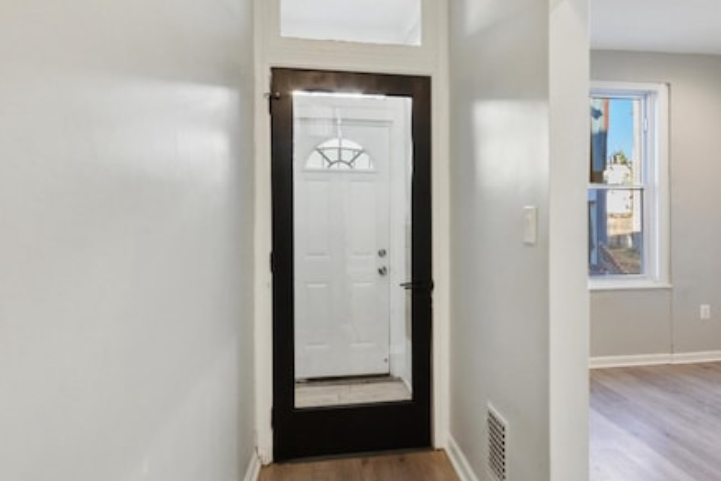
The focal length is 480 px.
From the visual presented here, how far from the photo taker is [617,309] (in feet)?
13.7

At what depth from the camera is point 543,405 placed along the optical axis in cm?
150

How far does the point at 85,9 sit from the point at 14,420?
61cm

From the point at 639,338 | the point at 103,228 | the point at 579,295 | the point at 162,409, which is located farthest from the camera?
the point at 639,338

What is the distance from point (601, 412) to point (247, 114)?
9.67 ft

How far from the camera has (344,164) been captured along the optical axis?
2771 mm

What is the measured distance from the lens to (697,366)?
4.09 m

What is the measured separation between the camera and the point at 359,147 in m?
2.78

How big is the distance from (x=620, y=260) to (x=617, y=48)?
194cm

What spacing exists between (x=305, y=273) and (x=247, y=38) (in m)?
1.25

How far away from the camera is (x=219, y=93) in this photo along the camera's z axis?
1803 mm

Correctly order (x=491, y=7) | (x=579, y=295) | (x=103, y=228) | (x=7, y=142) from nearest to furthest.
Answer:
(x=7, y=142)
(x=103, y=228)
(x=579, y=295)
(x=491, y=7)

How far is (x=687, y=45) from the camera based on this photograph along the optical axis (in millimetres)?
3947

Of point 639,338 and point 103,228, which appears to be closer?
point 103,228

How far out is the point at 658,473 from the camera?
2.39 meters

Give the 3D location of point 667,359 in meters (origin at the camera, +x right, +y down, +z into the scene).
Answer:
(2.83, 1.10, 4.18)

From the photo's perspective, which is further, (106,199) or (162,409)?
(162,409)

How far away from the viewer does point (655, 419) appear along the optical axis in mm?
3043

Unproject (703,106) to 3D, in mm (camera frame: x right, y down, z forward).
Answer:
(3184, -1242, 4128)

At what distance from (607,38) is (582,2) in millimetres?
3056

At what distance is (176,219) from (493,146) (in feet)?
4.15

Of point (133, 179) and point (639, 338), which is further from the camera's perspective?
point (639, 338)

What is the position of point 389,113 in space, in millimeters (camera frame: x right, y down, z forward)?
(177, -730, 2755)
